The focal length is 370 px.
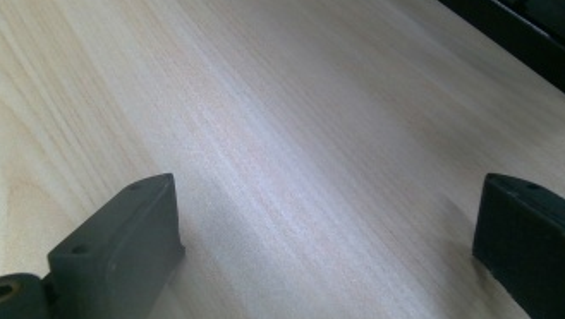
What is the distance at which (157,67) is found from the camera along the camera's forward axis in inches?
5.42

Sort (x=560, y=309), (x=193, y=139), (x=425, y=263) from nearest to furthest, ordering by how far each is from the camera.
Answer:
1. (x=560, y=309)
2. (x=425, y=263)
3. (x=193, y=139)

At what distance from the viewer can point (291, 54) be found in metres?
0.138

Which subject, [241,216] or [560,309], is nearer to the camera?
[560,309]

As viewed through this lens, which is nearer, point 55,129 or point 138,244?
point 138,244

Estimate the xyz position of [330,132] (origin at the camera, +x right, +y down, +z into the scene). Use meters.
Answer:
(0.016, -0.008, 0.120)

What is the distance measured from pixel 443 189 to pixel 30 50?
0.156m

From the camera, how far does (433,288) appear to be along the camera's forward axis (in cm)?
9.4

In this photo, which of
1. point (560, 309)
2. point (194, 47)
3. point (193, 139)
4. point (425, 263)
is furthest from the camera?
point (194, 47)

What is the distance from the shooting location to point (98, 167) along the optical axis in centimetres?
11.7

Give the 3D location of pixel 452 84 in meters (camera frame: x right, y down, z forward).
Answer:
(0.059, -0.026, 0.128)

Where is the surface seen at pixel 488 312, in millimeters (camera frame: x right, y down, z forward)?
(52, 39, 90)

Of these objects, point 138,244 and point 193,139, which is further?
point 193,139

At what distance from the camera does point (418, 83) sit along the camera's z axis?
129 millimetres

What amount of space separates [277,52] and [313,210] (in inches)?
2.52

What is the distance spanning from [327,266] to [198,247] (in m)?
0.036

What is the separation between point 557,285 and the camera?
6.4cm

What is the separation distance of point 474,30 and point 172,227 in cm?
13.0

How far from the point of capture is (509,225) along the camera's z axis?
0.076 metres

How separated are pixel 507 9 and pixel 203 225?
0.125m

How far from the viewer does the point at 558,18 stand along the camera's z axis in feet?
0.406

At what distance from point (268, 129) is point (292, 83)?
0.83 inches

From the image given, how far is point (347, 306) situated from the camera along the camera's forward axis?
0.093 meters
